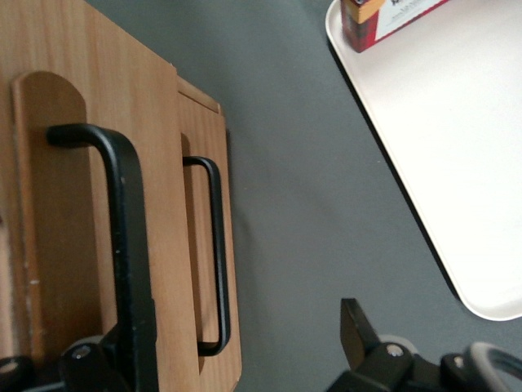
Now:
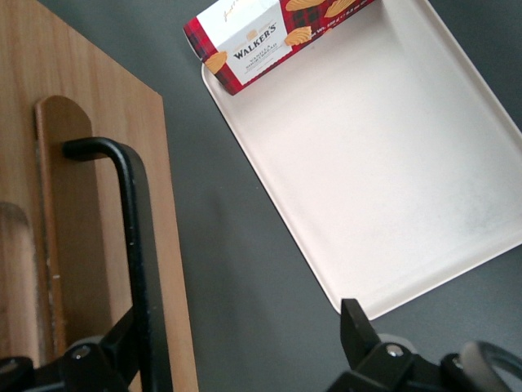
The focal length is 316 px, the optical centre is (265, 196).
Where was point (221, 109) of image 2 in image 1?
[346, 68]
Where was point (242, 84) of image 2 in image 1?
[376, 39]
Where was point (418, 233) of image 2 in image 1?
out of view
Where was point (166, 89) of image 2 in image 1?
[278, 42]
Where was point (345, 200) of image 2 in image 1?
[487, 183]
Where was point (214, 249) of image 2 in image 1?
[322, 226]
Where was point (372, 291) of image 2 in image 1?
[507, 288]
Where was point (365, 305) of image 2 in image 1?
[498, 302]
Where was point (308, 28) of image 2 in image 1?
out of view
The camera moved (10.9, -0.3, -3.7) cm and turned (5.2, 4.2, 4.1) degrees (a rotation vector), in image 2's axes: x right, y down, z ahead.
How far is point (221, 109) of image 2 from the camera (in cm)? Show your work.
In image 1: (346, 68)
Lens distortion: small
With the camera's turn undone = (346, 68) rotated by (-5.2, -4.2, -4.1) degrees = (312, 98)
Shift in x = 312 - 221 = 91 px
Pixels from centre = 312 - 265 = 47 px
Depth = (focal length · move right - pixels from centre · move ahead) / shift = (316 · 10.9 - 47 · (-3.7)) / 91 = (3444.4 - (-173.9)) / 91 = 3618.3 / 91 = 39.8 cm
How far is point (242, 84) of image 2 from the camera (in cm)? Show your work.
In image 1: (376, 39)
Lens distortion: small
With the camera's turn undone = (376, 39) rotated by (-5.2, -4.2, -4.1) degrees = (337, 70)
Shift in x = 337 - 242 = 95 px
Pixels from centre = 337 - 265 = 72 px
Depth = (focal length · move right - pixels from centre · move ahead) / shift = (316 · 10.9 - 72 · (-3.7)) / 95 = (3444.4 - (-266.4)) / 95 = 3710.8 / 95 = 39.1 cm
